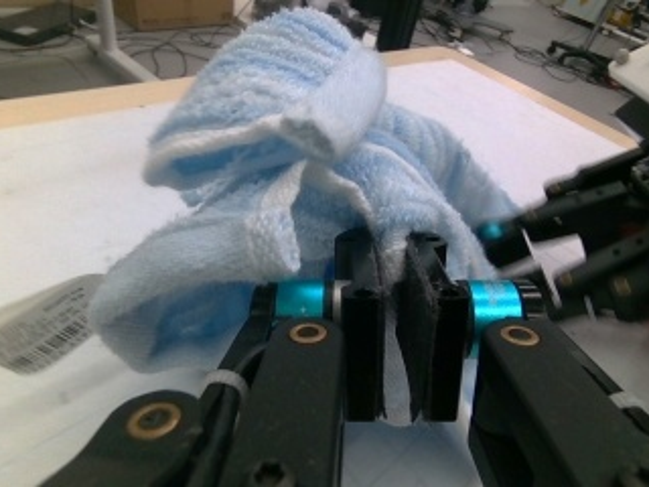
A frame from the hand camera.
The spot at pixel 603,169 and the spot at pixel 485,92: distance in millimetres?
306
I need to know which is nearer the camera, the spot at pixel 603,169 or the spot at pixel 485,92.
spot at pixel 603,169
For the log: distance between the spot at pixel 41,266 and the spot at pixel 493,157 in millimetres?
331
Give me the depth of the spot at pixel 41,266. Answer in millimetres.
201
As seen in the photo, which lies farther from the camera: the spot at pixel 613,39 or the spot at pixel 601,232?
spot at pixel 613,39
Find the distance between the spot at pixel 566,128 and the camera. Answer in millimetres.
451
